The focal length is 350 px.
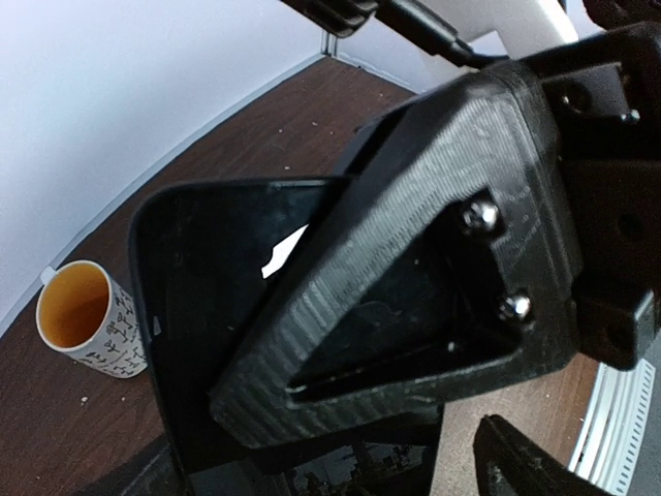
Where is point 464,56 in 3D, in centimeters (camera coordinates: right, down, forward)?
(3.1, -5.0, 7.2)

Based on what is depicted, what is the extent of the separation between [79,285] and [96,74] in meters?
0.265

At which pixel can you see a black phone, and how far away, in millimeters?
(196,310), 63 millimeters

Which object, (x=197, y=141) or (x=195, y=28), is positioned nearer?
(x=195, y=28)

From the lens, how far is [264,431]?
0.063 metres

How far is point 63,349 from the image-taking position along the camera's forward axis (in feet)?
0.729

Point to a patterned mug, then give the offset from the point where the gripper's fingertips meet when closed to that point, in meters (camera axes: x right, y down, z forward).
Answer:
(87, 320), offset (-0.267, 0.013, 0.204)

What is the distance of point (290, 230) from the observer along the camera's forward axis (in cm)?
6.5

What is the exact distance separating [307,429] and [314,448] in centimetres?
2.4

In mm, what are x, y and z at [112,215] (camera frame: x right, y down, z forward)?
(-331, -63, 430)

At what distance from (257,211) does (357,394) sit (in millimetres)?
40

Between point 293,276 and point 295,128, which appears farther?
point 295,128

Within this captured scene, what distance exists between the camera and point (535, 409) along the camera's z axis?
351mm

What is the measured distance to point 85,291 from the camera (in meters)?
0.282

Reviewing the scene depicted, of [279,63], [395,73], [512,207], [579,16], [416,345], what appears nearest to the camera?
[512,207]

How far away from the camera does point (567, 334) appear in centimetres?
6.4

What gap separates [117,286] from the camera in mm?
271

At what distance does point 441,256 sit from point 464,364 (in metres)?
0.023

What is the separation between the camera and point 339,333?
0.069 metres
